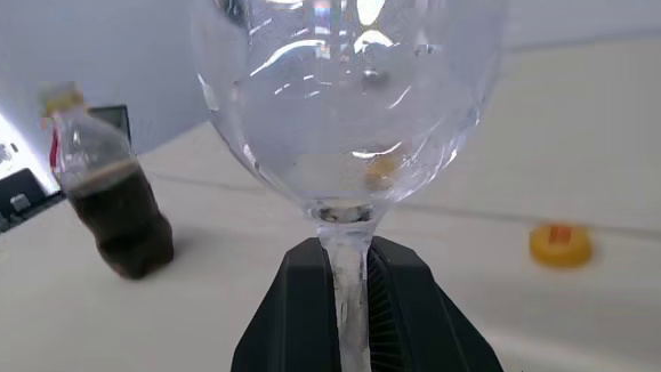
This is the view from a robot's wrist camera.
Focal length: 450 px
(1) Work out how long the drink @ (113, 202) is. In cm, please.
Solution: 9.2
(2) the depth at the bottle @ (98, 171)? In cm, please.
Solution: 34.3
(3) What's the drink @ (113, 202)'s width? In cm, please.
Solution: 5.4
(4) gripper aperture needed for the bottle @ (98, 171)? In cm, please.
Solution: 5.8
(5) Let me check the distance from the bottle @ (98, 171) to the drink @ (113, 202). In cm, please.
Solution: 2.6
